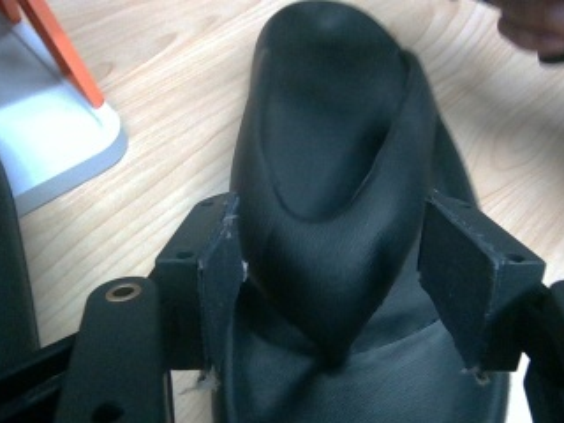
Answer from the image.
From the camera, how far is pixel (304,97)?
Maybe 7.6 inches.

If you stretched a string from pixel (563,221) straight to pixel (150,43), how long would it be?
It's about 11.0 inches.

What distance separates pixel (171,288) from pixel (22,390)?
Estimated: 1.1 inches.

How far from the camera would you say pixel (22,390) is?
Somewhere near 2.4 inches.

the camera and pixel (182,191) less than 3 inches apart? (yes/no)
No

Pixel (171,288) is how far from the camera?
Its depth is about 2.8 inches.

